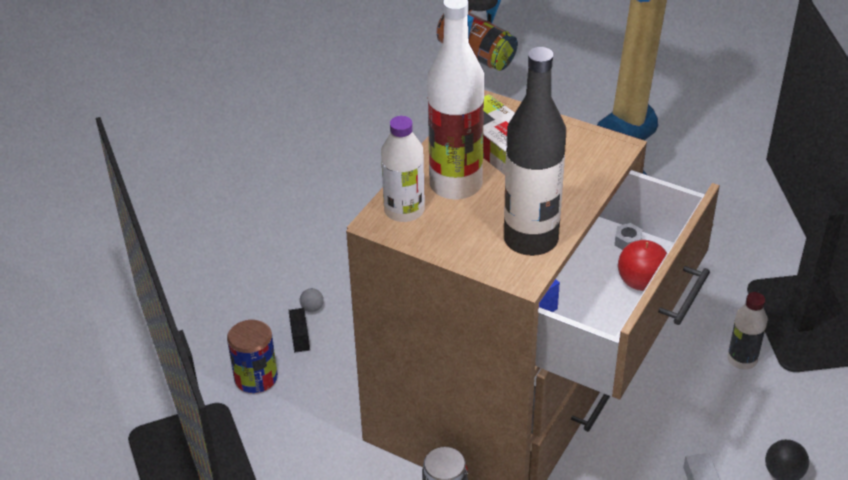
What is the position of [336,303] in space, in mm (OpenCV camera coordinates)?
(-157, 114, 2343)

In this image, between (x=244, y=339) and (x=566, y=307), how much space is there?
55.8 cm

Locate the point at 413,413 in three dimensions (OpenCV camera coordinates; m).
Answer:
(-0.016, 0.264, 1.993)

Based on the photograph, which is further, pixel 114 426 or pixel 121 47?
pixel 121 47

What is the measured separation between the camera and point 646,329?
1763 mm

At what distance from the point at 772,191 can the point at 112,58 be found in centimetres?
145.4

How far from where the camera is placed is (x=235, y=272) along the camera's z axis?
2406 mm

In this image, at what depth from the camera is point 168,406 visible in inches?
85.61

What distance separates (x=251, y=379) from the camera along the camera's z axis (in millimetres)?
2162

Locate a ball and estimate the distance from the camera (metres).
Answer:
(787,460), 1.998 metres

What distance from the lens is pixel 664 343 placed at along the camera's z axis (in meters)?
2.259

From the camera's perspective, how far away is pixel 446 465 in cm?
193.0

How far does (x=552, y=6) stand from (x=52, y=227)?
1253mm

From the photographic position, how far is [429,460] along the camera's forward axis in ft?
6.357

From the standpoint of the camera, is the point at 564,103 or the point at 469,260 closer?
the point at 469,260

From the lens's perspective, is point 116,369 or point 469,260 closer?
point 469,260

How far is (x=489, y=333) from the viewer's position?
1.781 metres

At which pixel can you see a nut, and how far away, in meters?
(625, 233), 1.991 meters

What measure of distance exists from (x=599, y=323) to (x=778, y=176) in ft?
2.190
